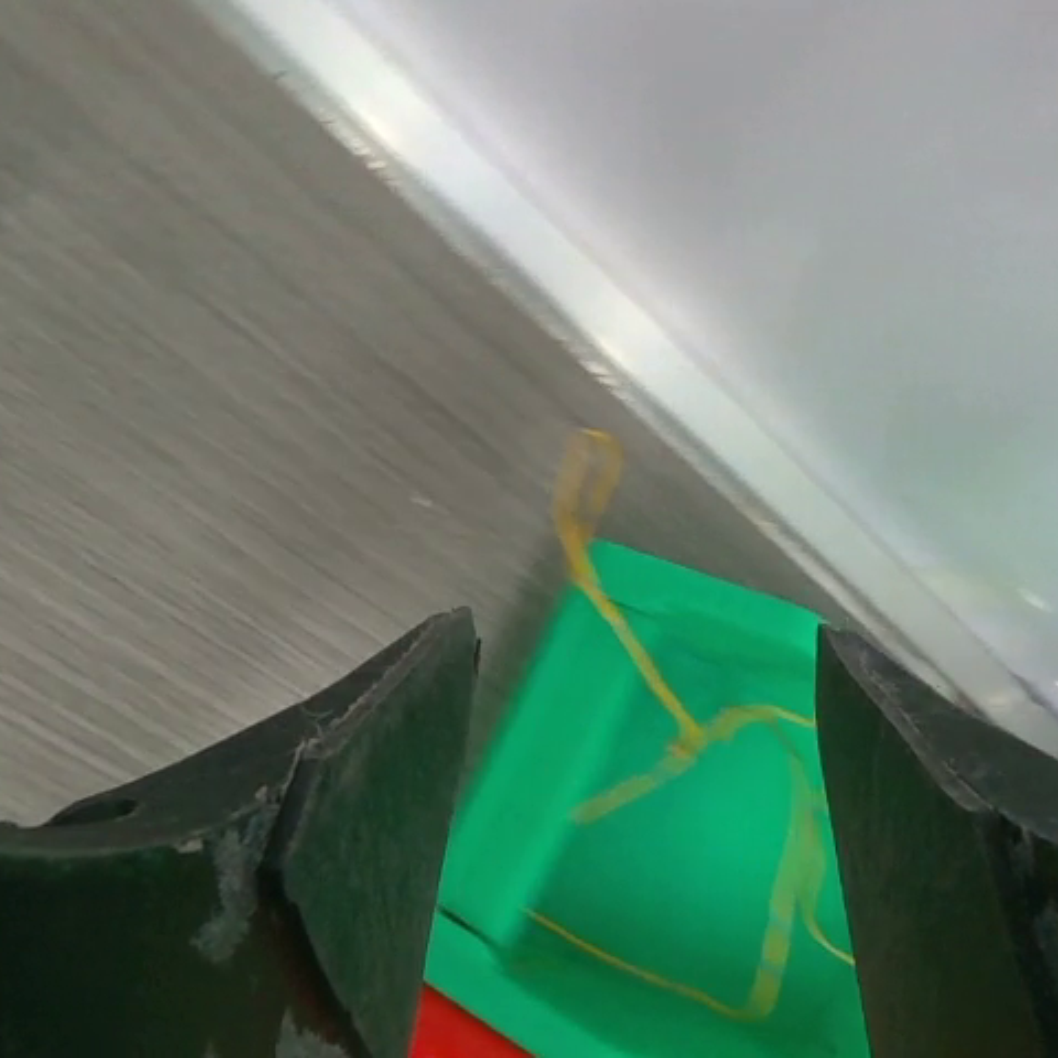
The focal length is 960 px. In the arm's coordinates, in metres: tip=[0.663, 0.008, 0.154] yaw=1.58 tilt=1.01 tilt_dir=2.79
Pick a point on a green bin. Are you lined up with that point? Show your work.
Green bin: pixel (666, 882)
Spot straight below the gripper: (408, 604)
Offset right in the image ≈ 0.082 m
Offset up in the image ≈ -0.090 m
Image right, in the arm's axes = (cos(yaw), sin(yaw)) = (cos(1.58), sin(1.58)) = (-0.009, 1.000)
Image up, in the arm's axes = (-sin(yaw), cos(yaw)) = (-1.000, -0.009)
Move = offset right × image right + offset up × image up = 0.082 × (-0.009, 1.000) + (-0.090) × (-1.000, -0.009) = (0.089, 0.083) m
Target = tip + move = (0.663, 0.008) + (0.089, 0.083) = (0.752, 0.091) m
Length of the move = √(0.089² + 0.083²) = 0.122 m
Lined up (within 0.02 m)? 0.122 ≥ 0.02, so no
